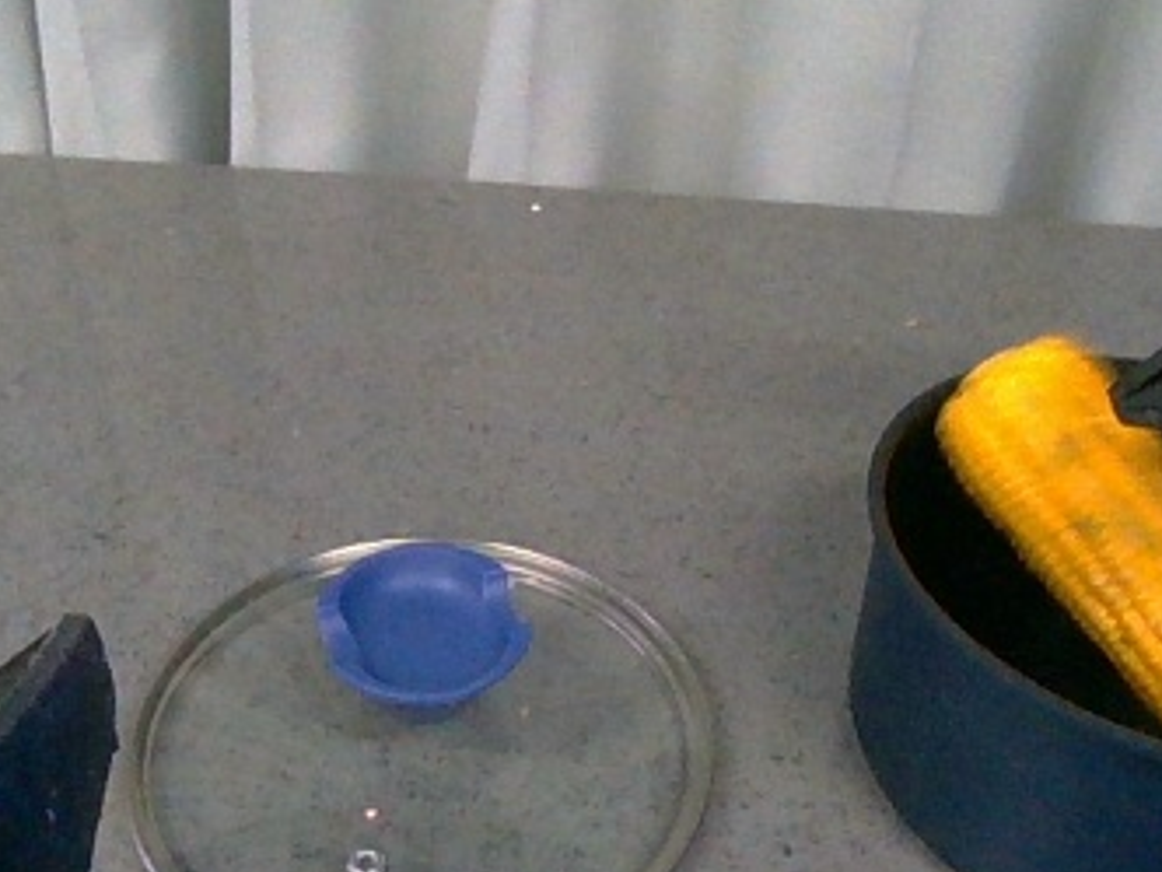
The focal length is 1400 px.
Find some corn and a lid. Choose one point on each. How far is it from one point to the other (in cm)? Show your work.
Corn: at (1086, 492), depth ≈ 37.5 cm
Lid: at (372, 842), depth ≈ 38.0 cm
Gap across the image ≈ 21.5 cm
Depth gap = 38.0 - 37.5 = 0.5 cm
Distance = √(gap across the image² + depth gap²) = √(21.5² + 0.5²) = 21.5 cm
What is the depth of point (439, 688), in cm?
37.0
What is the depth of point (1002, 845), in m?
0.356
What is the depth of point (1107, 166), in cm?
71.6
